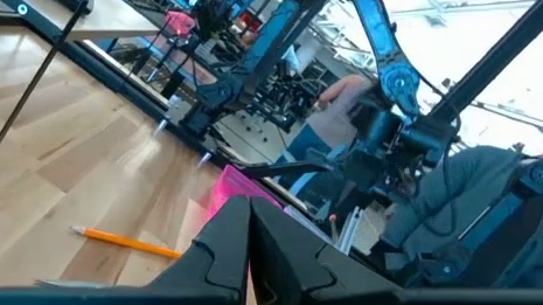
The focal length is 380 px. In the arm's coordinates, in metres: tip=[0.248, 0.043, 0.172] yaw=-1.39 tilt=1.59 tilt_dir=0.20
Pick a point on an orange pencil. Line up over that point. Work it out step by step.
Orange pencil: at (91, 233)
Going straight down, the gripper lands: below the image
Error right in the image ≈ -0.023 m
Error up in the image ≈ 0.225 m
Image right, in the arm's axes = (cos(yaw), sin(yaw)) = (cos(-1.39), sin(-1.39)) = (0.180, -0.984)
Image up, in the arm's axes = (-sin(yaw), cos(yaw)) = (0.984, 0.180)
Move = error right * image right + error up * image up = -0.023 * (0.180, -0.984) + 0.225 * (0.984, 0.180) = (0.217, 0.063) m
Goal = tip + move = (0.248, 0.043) + (0.217, 0.063) = (0.465, 0.106) m
Length of the move = sqrt(0.217^2 + 0.063^2) = 0.226 m
Lined up before the move (within 0.02 m)? 0.226 >= 0.02, so no
